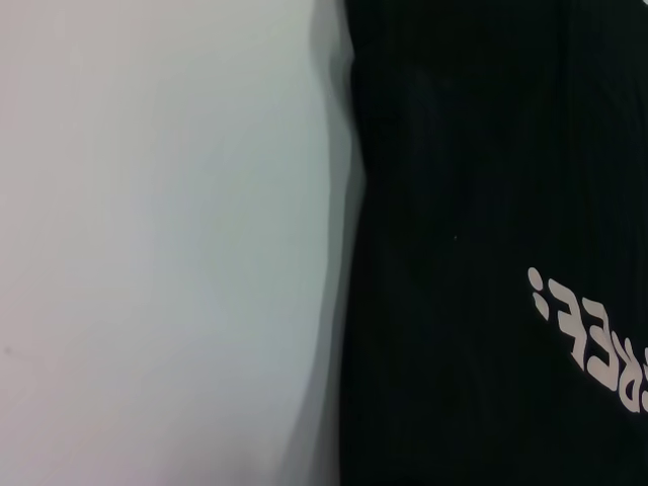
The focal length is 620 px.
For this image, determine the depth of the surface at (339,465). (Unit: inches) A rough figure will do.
8 inches
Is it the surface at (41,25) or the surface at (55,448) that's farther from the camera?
the surface at (41,25)
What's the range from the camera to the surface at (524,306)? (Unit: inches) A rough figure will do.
13 inches
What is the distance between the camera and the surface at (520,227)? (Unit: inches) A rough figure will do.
14 inches
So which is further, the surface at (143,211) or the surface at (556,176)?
the surface at (556,176)
